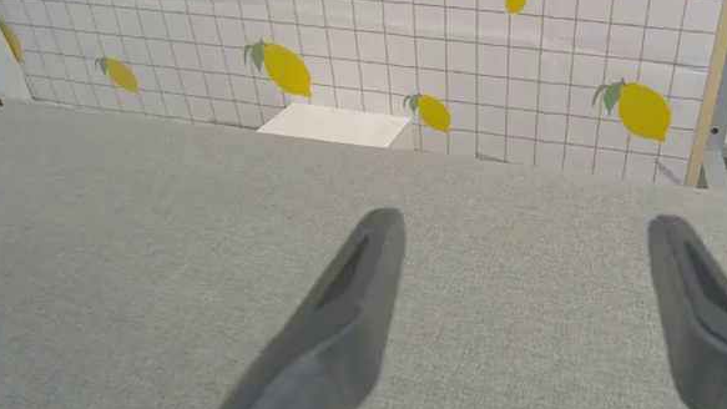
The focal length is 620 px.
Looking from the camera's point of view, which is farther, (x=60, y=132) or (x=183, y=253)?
(x=60, y=132)

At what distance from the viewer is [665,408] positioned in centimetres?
24.9

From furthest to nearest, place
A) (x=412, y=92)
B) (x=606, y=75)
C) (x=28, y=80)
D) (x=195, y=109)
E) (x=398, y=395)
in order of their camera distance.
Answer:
(x=28, y=80) → (x=195, y=109) → (x=412, y=92) → (x=606, y=75) → (x=398, y=395)

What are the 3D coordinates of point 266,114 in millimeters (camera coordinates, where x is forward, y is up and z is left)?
(1123, 156, 160)

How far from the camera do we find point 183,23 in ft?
3.57

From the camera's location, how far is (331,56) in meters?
1.01

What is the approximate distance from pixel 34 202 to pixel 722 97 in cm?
94.9

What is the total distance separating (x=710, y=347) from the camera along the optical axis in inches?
2.89

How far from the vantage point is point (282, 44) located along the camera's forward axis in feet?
3.39

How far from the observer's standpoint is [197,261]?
0.37 m

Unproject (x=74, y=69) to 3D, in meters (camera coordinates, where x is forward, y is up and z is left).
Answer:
(1.246, 0.248, 0.514)

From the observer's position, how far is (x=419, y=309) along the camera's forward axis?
317 mm

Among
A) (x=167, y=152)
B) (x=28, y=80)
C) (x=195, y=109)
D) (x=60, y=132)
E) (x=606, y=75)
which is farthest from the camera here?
(x=28, y=80)

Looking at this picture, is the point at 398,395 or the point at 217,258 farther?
the point at 217,258

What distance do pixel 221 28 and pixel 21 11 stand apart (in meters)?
0.40

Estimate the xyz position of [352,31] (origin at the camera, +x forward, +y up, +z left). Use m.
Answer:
(0.969, 0.267, 0.014)

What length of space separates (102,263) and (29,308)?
0.04 m

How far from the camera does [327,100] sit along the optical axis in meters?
1.06

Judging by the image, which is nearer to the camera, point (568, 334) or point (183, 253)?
point (568, 334)

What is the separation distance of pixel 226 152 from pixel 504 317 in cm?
27.0

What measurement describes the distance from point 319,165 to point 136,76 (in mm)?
841

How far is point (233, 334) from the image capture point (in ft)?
1.04

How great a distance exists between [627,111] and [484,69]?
0.742 ft
